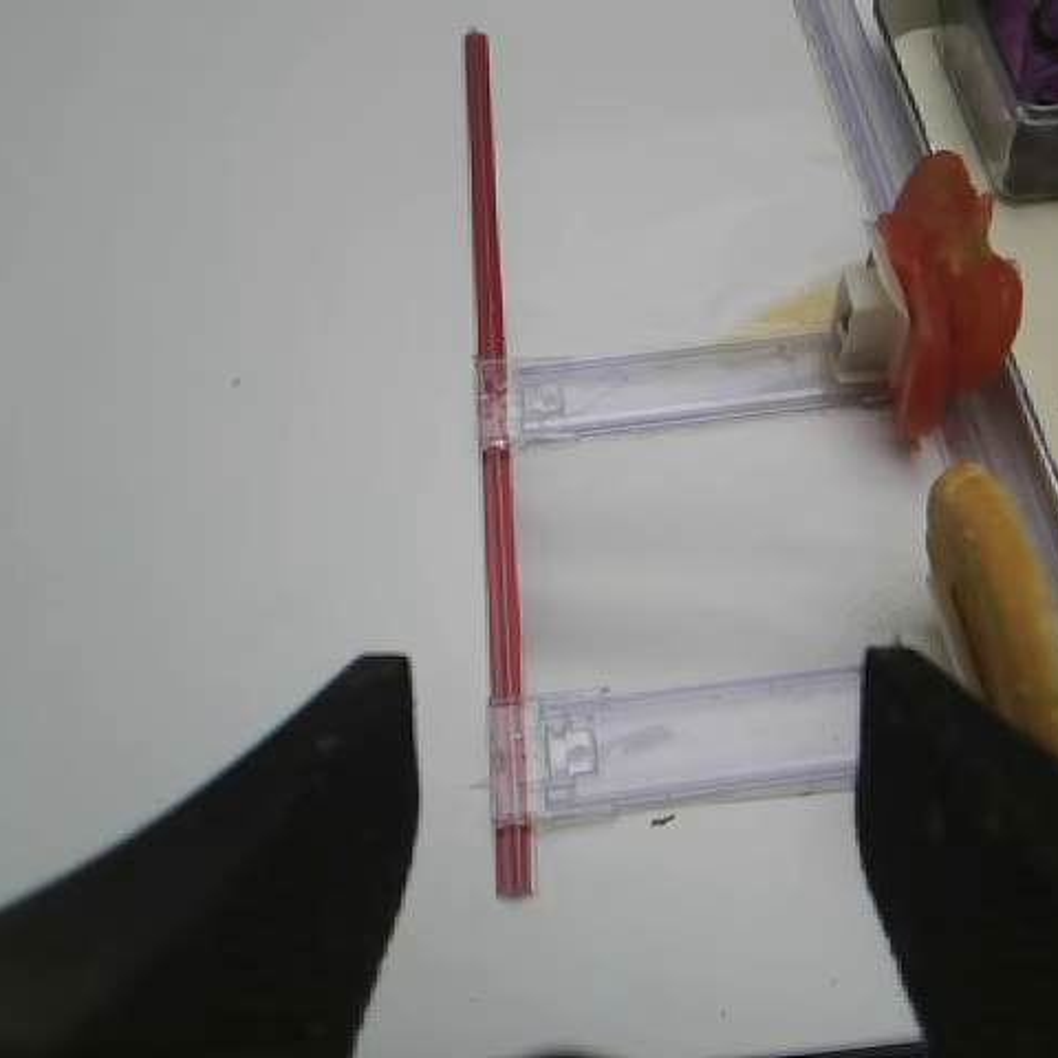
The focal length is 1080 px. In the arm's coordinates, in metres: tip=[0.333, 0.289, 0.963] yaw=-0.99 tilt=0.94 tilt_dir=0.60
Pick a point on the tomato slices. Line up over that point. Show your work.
Tomato slices: pixel (944, 309)
Spot straight below the gripper: (652, 993)
Gap right in the picture ≈ 0.101 m
Gap up in the picture ≈ 0.198 m
Picture right, in the arm's axes = (cos(yaw), sin(yaw)) = (cos(-0.99), sin(-0.99)) = (0.549, -0.836)
Picture up, in the arm's axes = (-sin(yaw), cos(yaw)) = (0.836, 0.549)
Move = gap right * picture right + gap up * picture up = 0.101 * (0.549, -0.836) + 0.198 * (0.836, 0.549) = (0.221, 0.024) m
Goal = tip + move = (0.333, 0.289) + (0.221, 0.024) = (0.554, 0.313) m
Distance to move = sqrt(0.221^2 + 0.024^2) = 0.222 m
Lined up to begin with (within 0.02 m)? 0.222 >= 0.02, so no
